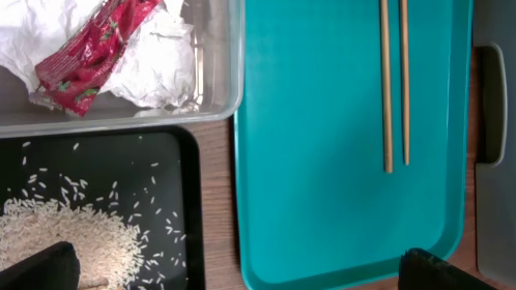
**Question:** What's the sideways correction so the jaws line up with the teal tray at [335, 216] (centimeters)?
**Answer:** 10.9 centimeters to the right.

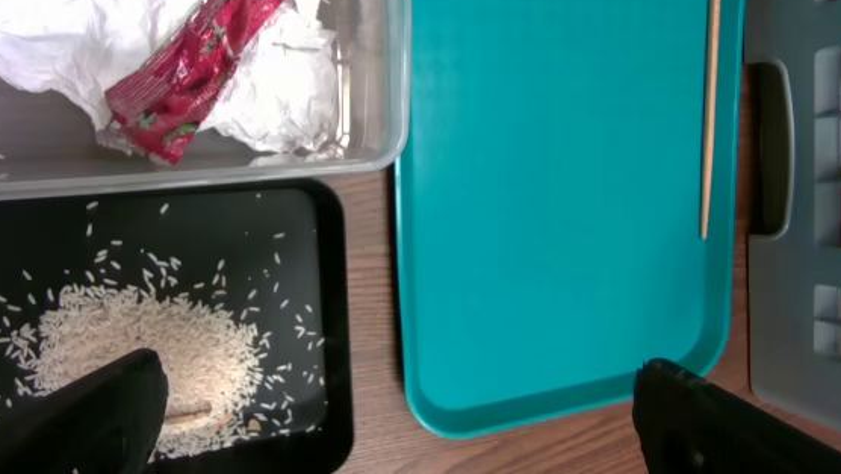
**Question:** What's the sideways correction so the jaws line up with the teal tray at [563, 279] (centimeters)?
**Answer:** 12.8 centimeters to the right.

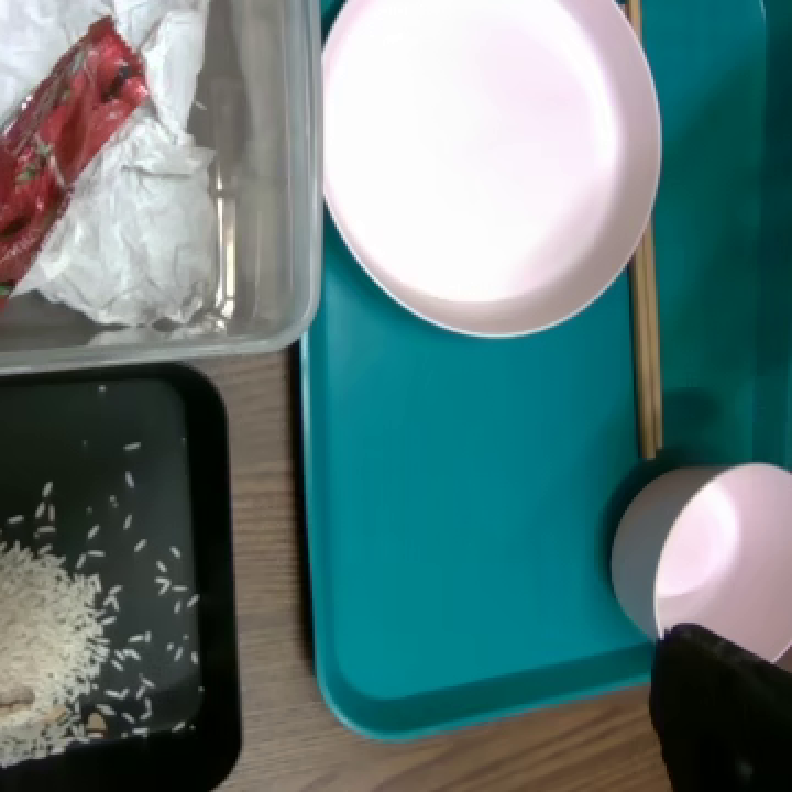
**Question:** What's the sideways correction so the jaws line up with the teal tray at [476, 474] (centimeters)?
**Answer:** 8.4 centimeters to the right.

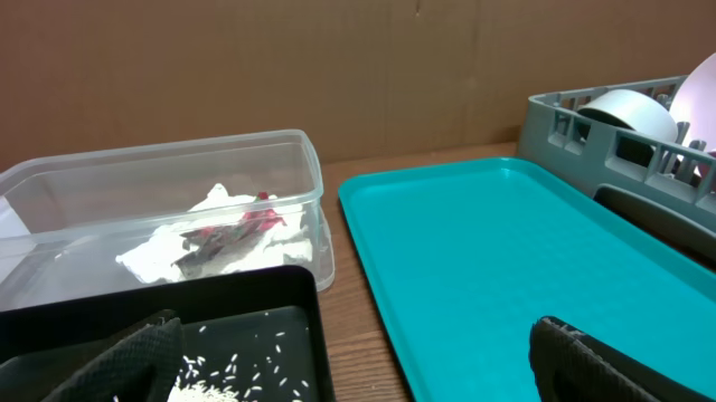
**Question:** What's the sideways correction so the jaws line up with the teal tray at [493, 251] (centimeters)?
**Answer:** 14.5 centimeters to the right.

